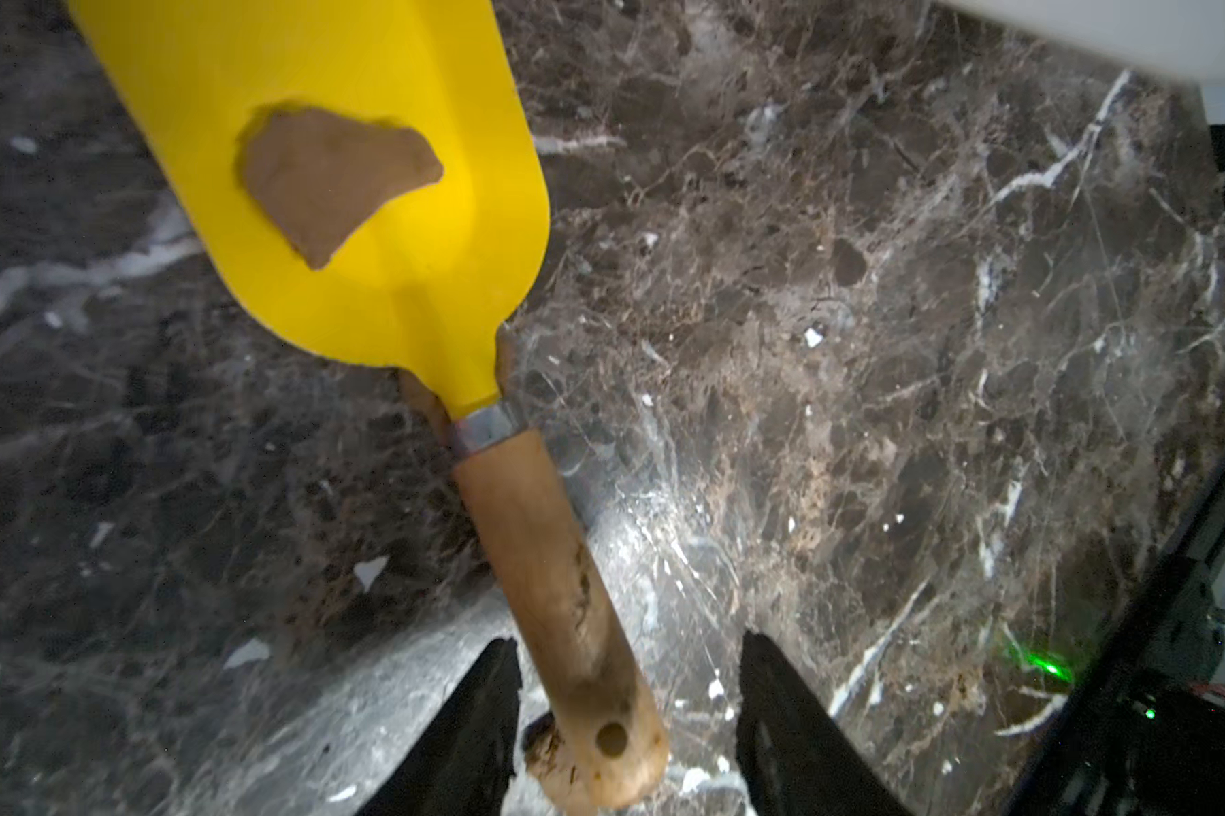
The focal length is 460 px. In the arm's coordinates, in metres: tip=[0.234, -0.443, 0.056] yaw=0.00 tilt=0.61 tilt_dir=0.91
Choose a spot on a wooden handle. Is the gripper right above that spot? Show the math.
Wooden handle: at (545, 565)
Going straight down, the gripper lands at: (610, 638)
Gap right in the picture ≈ -0.014 m
Gap up in the picture ≈ 0.016 m
Picture right, in the arm's axes = (cos(yaw), sin(yaw)) = (cos(0.00), sin(0.00)) = (1.000, 0.000)
Picture up, in the arm's axes = (-sin(yaw), cos(yaw)) = (0.000, 1.000)
Move = gap right × picture right + gap up × picture up = -0.014 × (1.000, 0.000) + 0.016 × (0.000, 1.000) = (-0.014, 0.016) m
New position = tip + move = (0.234, -0.443) + (-0.014, 0.016) = (0.220, -0.427) m
Length of the move = √((-0.014)² + 0.016²) = 0.021 m
Lined up (within 0.02 m)? 0.021 ≥ 0.02, so no
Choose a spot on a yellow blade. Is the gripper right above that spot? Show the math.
Yellow blade: at (450, 245)
Going straight down, the gripper lands at: (610, 638)
Gap right in the picture ≈ -0.032 m
Gap up in the picture ≈ 0.084 m
Picture right, in the arm's axes = (cos(yaw), sin(yaw)) = (cos(0.00), sin(0.00)) = (1.000, 0.000)
Picture up, in the arm's axes = (-sin(yaw), cos(yaw)) = (0.000, 1.000)
Move = gap right × picture right + gap up × picture up = -0.032 × (1.000, 0.000) + 0.084 × (0.000, 1.000) = (-0.032, 0.084) m
New position = tip + move = (0.234, -0.443) + (-0.032, 0.084) = (0.202, -0.359) m
Length of the move = √((-0.032)² + 0.084²) = 0.090 m
Lined up (within 0.02 m)? 0.090 ≥ 0.02, so no
